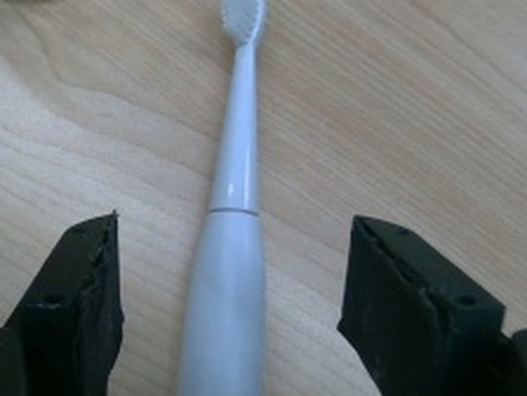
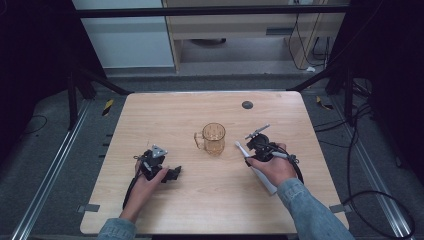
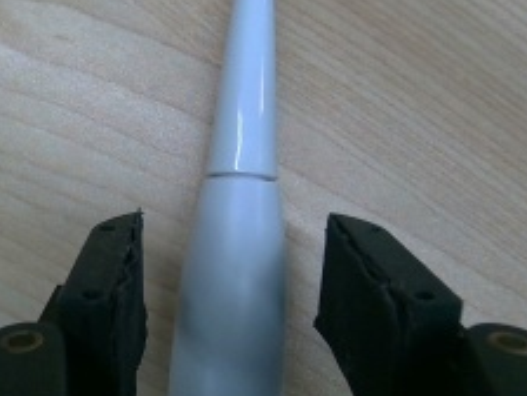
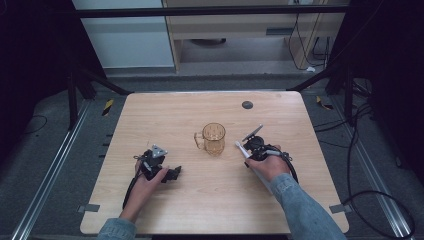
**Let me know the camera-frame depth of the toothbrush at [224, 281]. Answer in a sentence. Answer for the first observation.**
The depth is 0.152 m.

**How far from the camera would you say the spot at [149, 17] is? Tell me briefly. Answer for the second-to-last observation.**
Close to 0.124 m.

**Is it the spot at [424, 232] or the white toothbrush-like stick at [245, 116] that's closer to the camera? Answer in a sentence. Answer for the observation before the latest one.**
The white toothbrush-like stick at [245, 116] is closer to the camera.

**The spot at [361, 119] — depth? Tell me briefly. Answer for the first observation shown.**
Somewhere near 0.190 m.

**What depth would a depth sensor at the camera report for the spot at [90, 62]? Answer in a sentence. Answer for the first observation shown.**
It's about 0.173 m away.

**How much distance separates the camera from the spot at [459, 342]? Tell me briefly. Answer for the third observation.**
Close to 0.073 m.

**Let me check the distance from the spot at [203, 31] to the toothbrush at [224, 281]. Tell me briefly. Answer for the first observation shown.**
Best guess: 0.091 m.

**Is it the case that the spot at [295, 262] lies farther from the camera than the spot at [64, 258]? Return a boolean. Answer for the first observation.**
True

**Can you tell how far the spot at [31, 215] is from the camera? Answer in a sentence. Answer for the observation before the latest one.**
The spot at [31, 215] sits about 0.115 m away.

